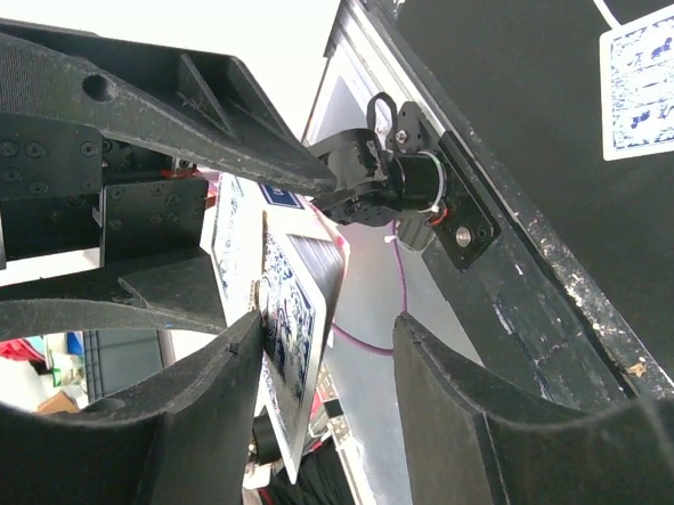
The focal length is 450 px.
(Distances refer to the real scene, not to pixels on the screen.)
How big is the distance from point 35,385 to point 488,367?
2.368m

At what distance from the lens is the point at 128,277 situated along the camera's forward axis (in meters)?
0.193

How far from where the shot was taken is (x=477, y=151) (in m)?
0.437

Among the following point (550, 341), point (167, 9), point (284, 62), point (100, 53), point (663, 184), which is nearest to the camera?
point (100, 53)

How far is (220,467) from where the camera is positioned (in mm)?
90

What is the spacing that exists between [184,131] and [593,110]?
12.05 inches

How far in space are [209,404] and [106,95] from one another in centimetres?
10.9

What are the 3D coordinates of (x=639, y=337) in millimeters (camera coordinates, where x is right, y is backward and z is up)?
(216, -317, -61)

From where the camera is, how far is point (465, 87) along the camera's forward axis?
44.0cm

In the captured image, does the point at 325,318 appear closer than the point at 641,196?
Yes

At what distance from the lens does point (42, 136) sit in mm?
157

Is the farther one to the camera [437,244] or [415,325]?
[437,244]

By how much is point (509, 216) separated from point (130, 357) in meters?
2.103

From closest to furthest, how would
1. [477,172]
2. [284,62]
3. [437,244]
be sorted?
1. [477,172]
2. [437,244]
3. [284,62]

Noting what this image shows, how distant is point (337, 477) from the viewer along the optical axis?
0.947m

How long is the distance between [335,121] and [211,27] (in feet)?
0.708

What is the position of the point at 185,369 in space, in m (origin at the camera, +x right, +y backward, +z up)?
(-0.032, -0.092, -0.024)

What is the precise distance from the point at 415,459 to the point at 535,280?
1.074ft

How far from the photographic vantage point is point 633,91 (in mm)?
302

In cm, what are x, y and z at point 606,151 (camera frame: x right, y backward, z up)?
(19.4, -32.3, 7.3)

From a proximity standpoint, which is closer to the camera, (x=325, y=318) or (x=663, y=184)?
(x=325, y=318)

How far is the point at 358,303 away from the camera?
68.7 cm

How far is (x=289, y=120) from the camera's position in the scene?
2.524ft
